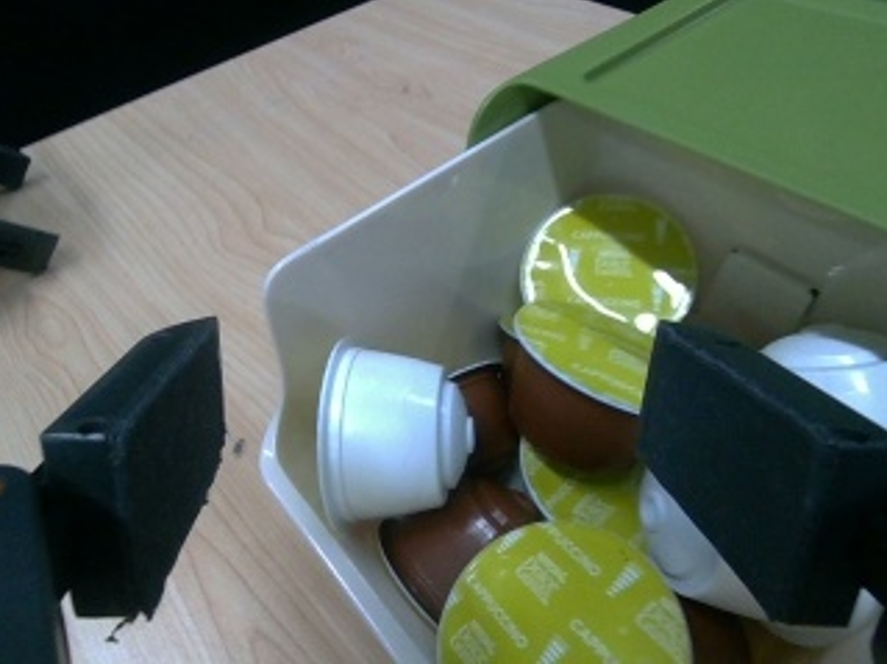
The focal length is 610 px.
To drag the green lid away from the white capsule at 387,429, should I pull it leftward in the picture?
Answer:
No
Taking error as where the robot ended minus where it should be, in image x increasing rightward: if it should be at the white capsule at 387,429 but ended at the green lid, is the error negative or positive?
Answer:
Positive
